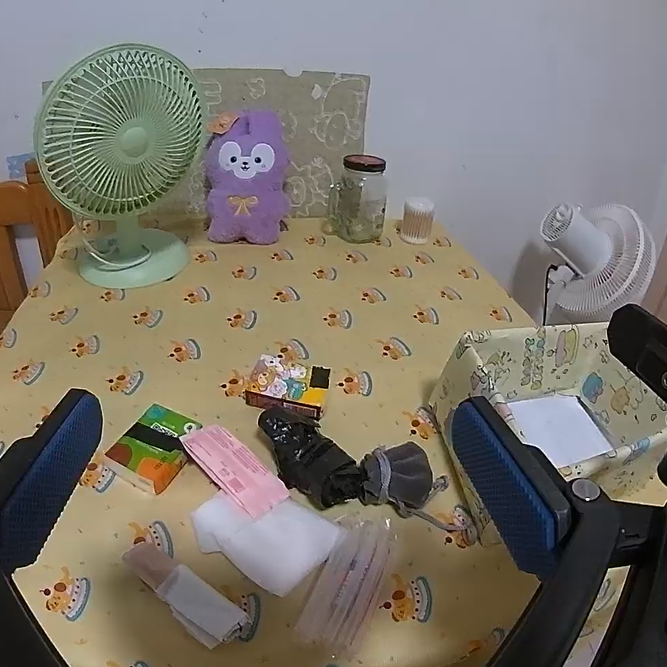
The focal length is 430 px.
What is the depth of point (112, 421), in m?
0.358
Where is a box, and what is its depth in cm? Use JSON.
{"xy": [150, 454], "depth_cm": 30.2}
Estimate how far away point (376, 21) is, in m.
0.650
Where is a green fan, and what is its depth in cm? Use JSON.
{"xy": [118, 130], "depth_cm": 42.9}
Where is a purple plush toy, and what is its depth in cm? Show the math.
Pixel: (249, 158)
Edges: (208, 178), (283, 176)
Size in pixels = √((283 − 208)² + (178 − 176)²) = 75 px
Physical size ≈ 12.4 cm
Distance = focal length × physical size / size in pixels = 430 × 12.4 / 75 = 71.1 cm
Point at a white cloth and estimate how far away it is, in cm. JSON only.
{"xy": [276, 548], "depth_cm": 23.9}
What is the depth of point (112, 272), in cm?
57.4
